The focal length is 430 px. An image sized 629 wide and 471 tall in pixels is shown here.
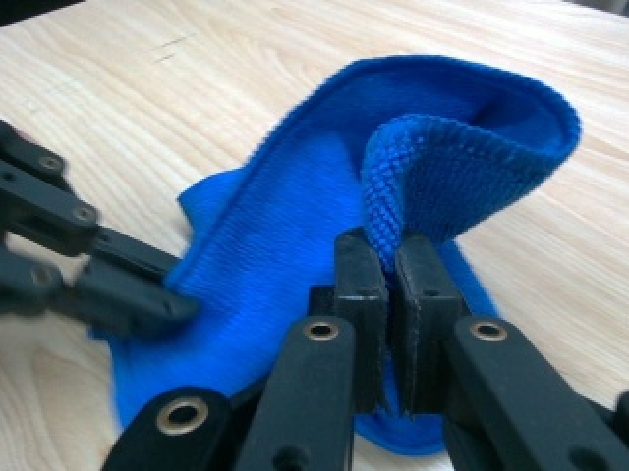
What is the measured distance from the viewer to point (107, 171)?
10.06 inches

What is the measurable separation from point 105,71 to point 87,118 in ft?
0.211

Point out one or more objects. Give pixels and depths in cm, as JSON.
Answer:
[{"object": "blue cloth", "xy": [299, 187], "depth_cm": 14.6}]

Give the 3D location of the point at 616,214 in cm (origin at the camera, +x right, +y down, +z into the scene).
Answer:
(15.1, -1.0, 20.4)

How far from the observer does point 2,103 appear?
31.6 cm

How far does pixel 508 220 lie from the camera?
207mm

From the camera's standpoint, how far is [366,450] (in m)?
0.134

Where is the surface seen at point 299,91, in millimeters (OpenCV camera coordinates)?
(-10, -101, 299)

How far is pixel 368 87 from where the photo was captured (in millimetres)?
141

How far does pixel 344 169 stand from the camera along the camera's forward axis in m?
0.147

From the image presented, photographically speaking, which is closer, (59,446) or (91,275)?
(91,275)

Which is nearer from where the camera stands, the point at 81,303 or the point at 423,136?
the point at 423,136

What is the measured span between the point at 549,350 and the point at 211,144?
8.34 inches

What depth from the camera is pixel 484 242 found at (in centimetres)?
19.9

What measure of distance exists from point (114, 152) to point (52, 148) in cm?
4.3

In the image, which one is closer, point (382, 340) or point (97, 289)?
point (382, 340)

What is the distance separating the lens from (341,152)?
150mm

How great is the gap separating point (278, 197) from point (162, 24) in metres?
0.317
